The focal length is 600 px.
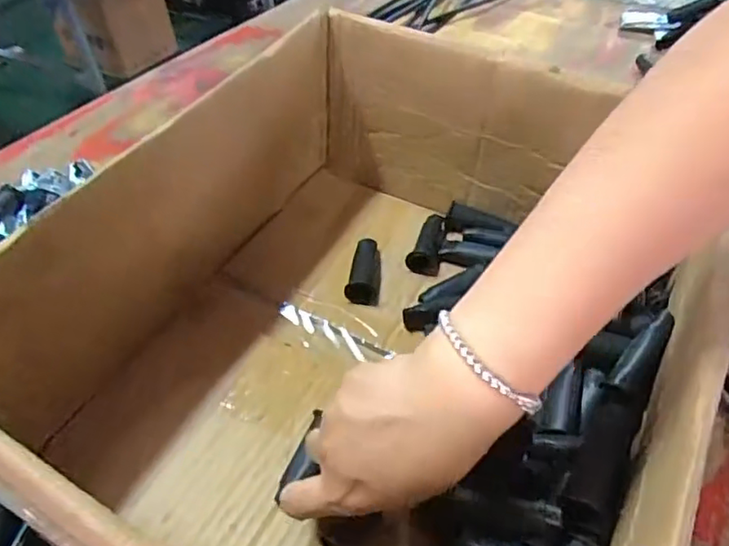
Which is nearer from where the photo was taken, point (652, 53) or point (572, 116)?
point (572, 116)

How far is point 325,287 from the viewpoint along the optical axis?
487mm

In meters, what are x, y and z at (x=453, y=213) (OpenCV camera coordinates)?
(0.080, -0.054, 0.539)

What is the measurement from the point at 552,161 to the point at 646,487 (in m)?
0.270

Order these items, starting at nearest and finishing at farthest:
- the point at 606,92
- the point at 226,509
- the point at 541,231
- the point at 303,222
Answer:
the point at 541,231 → the point at 226,509 → the point at 606,92 → the point at 303,222

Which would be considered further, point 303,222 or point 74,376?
point 303,222

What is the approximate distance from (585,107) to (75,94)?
2482 millimetres

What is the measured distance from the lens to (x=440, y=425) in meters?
0.270

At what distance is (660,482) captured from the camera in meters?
0.271

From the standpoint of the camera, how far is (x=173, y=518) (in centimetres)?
35.6

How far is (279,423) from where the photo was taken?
1.319 feet

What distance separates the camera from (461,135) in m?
0.504

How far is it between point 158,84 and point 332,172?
44.5 cm

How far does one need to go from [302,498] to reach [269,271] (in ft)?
0.776

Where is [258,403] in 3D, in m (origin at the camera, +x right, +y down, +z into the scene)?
(-0.072, 0.089, 0.409)

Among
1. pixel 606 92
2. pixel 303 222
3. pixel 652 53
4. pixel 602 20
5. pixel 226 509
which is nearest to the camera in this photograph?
pixel 226 509

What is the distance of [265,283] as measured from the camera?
0.504 metres

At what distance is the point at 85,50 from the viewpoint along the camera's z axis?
242.5 centimetres

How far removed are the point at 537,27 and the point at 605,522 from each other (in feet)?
2.779

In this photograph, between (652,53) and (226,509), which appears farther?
(652,53)

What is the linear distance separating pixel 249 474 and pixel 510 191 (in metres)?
0.309

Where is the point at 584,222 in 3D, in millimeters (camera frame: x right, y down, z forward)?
(88, -20, 240)

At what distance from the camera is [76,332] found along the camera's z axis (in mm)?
385
